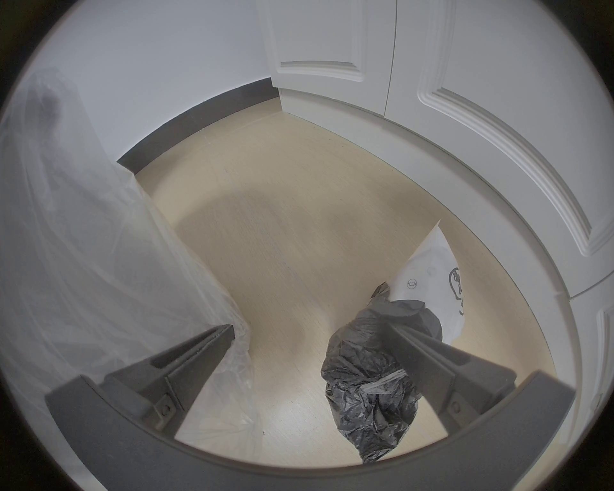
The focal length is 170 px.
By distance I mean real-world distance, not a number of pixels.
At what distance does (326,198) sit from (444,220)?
0.644 ft

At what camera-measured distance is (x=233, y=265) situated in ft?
0.706

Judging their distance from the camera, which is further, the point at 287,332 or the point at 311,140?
the point at 311,140

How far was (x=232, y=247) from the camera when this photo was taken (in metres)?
0.229

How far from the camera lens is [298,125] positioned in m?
0.388

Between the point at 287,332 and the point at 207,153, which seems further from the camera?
the point at 207,153

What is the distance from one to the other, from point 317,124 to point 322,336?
18.40 inches

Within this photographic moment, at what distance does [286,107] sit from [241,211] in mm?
422

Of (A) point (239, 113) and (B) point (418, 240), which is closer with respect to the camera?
(B) point (418, 240)

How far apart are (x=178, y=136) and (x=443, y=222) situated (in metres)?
0.833

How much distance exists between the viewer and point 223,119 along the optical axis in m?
0.502

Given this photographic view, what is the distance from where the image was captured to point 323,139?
339mm

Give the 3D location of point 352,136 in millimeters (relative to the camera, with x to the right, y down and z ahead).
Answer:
(98, -236, 308)

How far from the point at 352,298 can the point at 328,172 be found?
21.8 centimetres

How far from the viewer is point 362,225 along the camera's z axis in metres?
0.225

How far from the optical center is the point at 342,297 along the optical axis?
0.184m

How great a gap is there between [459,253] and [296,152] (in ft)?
1.142

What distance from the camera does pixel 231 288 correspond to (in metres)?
0.201

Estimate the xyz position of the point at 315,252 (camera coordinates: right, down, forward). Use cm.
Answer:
(1.1, 0.9, 21.3)

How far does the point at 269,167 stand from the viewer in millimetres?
305

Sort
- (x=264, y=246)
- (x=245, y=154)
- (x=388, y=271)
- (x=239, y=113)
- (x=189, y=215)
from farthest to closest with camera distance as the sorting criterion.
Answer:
(x=239, y=113), (x=245, y=154), (x=189, y=215), (x=264, y=246), (x=388, y=271)

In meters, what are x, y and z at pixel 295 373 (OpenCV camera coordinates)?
(-0.013, 0.136, 0.150)

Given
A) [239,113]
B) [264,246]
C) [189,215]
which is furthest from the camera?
[239,113]
